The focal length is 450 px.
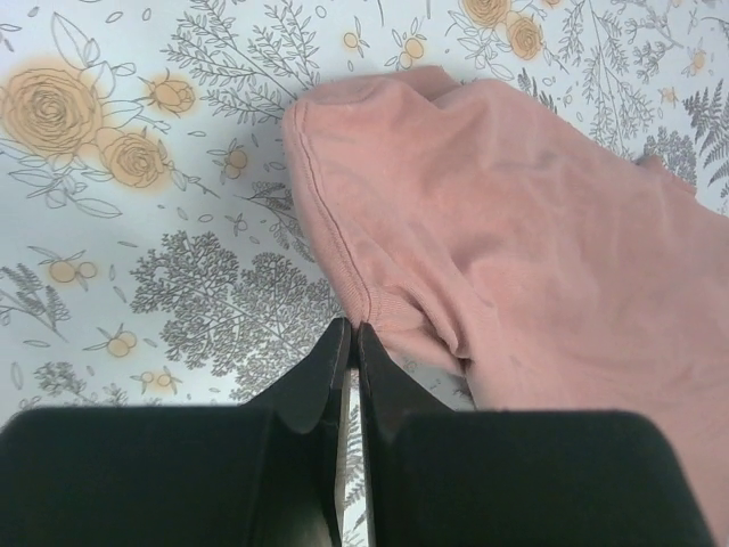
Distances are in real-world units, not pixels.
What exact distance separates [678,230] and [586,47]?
0.544ft

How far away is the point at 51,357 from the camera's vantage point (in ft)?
0.745

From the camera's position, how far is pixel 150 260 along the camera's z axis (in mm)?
238

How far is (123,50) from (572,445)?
261 mm

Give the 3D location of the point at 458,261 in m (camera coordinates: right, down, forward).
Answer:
(0.065, -0.010, 0.282)

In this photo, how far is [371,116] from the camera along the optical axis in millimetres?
245

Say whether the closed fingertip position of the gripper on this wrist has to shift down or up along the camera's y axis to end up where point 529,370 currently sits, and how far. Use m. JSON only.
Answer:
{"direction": "down", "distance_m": 0.050}

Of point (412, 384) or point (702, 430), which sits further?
point (702, 430)

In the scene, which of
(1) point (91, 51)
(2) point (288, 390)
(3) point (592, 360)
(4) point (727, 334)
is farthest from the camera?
(4) point (727, 334)

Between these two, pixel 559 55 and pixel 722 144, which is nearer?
pixel 559 55

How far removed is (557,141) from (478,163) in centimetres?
7.6

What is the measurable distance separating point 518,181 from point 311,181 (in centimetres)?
15.2

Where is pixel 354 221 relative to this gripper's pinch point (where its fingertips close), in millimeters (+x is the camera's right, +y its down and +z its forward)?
(1, -47, 82)

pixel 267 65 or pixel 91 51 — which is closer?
pixel 91 51

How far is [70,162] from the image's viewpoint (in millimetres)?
218

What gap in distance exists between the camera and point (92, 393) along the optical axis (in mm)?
236

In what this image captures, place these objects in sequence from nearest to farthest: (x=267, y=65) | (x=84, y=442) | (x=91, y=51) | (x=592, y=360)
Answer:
(x=84, y=442) → (x=91, y=51) → (x=267, y=65) → (x=592, y=360)

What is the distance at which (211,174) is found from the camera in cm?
24.3

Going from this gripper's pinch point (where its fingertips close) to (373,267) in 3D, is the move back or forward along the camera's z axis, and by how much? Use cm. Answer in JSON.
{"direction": "forward", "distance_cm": 7.8}

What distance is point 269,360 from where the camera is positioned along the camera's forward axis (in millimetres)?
270

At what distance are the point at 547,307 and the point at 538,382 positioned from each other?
5.7 cm

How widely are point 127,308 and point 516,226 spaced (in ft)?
0.800

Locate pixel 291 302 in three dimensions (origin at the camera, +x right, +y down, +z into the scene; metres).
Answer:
(-0.039, 0.015, 0.270)

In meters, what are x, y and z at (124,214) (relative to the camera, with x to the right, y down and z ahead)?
(-0.120, -0.033, 0.230)

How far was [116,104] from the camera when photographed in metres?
0.222

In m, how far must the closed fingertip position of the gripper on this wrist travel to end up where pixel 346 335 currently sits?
0.021

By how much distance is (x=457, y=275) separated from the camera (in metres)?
0.269
